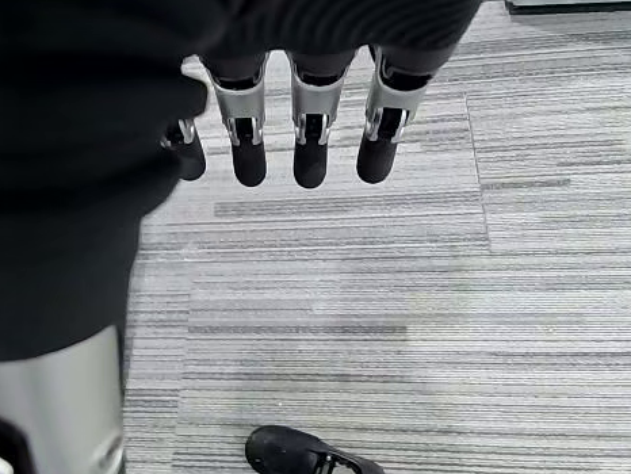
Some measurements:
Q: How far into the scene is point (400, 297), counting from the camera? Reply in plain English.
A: The range from the camera to point (400, 297) is 63.4 cm.
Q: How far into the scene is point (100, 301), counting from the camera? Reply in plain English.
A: The range from the camera to point (100, 301) is 6.5 cm.
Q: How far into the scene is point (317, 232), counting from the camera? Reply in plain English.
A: The range from the camera to point (317, 232) is 68.2 cm.
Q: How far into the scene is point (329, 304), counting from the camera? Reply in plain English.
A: The range from the camera to point (329, 304) is 63.3 cm.
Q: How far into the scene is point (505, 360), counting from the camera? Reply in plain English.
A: The range from the camera to point (505, 360) is 59.3 cm.
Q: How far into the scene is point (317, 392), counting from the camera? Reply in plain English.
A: The range from the camera to point (317, 392) is 58.3 cm.
